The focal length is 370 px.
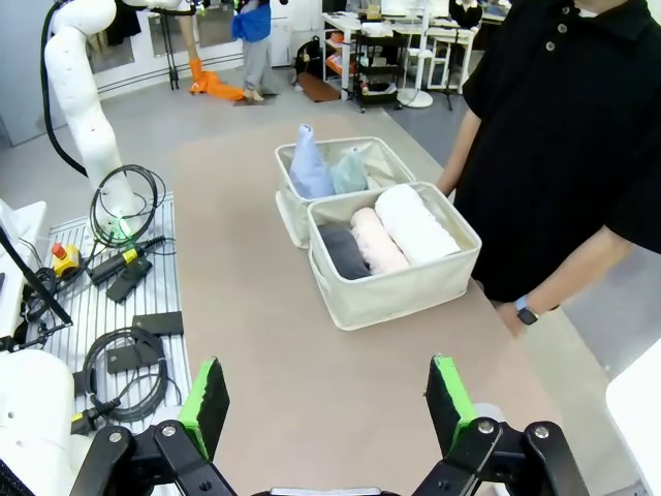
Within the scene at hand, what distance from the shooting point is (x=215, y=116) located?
3149 mm

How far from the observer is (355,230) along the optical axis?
0.76 metres

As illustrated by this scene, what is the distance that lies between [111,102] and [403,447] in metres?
4.59

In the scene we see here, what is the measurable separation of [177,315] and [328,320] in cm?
40.1

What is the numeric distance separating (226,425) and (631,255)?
9.091 ft

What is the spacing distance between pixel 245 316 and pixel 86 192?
2.50 m

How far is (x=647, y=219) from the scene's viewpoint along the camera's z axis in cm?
44.0

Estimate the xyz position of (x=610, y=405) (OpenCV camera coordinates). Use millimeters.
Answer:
(563, 299, 560)

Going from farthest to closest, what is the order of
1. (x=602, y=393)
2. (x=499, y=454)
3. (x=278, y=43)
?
(x=278, y=43) > (x=602, y=393) > (x=499, y=454)

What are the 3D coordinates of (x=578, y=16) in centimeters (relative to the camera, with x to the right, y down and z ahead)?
(41.5, -40.2, 43.1)

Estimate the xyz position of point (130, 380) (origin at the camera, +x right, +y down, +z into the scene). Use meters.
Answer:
(-0.453, 0.280, 0.735)

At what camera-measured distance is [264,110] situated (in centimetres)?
320.1

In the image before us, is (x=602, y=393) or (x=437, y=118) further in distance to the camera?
(x=437, y=118)

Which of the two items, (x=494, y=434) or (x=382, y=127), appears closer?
(x=494, y=434)

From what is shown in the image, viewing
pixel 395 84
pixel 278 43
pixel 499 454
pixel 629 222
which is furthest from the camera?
pixel 278 43

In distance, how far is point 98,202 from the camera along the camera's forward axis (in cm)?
94.1

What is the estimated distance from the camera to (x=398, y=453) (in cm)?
52.9

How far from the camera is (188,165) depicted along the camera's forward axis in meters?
1.05

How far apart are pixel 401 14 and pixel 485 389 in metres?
3.43

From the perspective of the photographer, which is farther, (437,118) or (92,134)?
(437,118)

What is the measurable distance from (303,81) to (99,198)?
120.23 inches

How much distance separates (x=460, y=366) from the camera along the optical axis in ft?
2.07

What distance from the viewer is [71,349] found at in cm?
77.5
